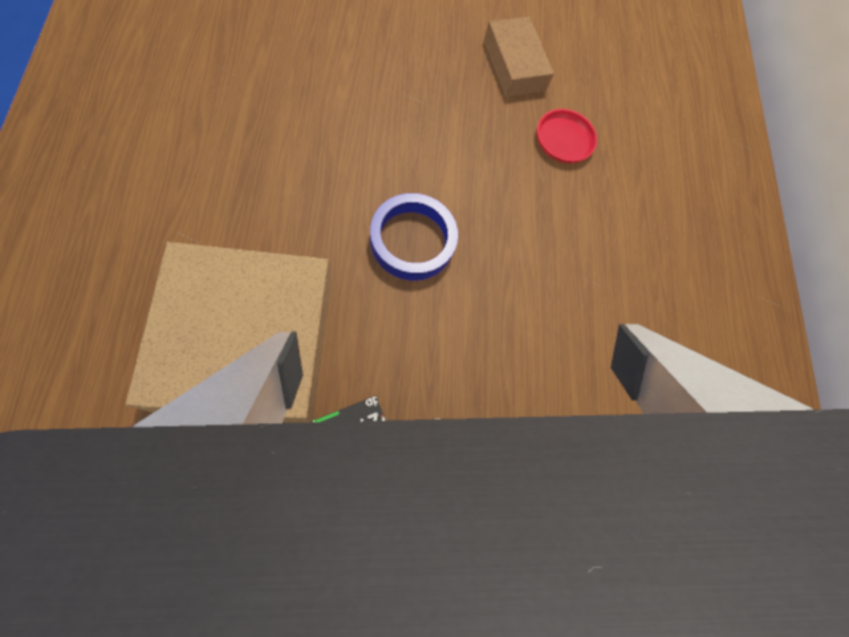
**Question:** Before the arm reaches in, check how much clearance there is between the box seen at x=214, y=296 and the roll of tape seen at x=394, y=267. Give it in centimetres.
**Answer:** 5 cm.

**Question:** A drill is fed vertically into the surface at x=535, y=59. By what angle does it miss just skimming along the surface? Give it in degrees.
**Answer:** 90°.

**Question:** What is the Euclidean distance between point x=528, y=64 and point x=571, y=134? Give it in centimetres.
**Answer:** 10 cm.

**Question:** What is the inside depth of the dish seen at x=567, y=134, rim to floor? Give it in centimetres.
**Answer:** 1 cm.

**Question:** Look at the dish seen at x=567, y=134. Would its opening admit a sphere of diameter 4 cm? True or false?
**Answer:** True.

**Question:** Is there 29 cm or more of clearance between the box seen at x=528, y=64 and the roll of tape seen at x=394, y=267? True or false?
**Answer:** False.

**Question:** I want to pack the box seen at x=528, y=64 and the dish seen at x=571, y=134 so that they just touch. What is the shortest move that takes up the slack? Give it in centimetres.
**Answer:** 4 cm.

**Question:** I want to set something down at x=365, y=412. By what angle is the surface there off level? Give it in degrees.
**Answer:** 0°.

